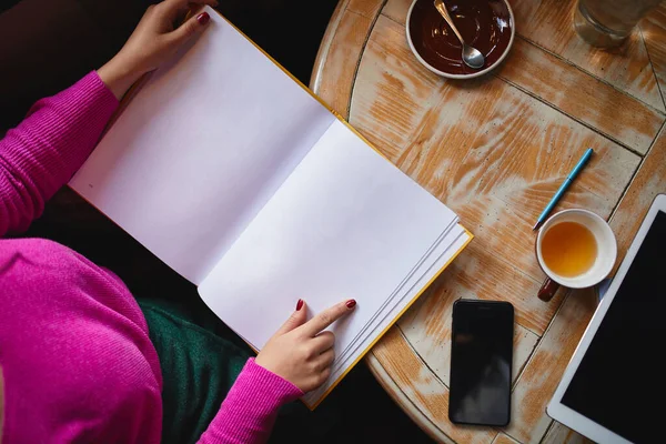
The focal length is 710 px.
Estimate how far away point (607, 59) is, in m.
0.807
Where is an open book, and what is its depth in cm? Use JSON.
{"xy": [266, 197], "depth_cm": 85.0}
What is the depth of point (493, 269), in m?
0.797
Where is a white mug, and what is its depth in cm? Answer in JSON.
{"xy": [601, 242], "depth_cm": 77.3}
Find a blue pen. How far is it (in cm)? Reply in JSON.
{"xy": [563, 188], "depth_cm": 79.6}
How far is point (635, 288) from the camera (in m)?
0.738
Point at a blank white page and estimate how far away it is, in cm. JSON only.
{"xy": [201, 150], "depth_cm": 84.5}
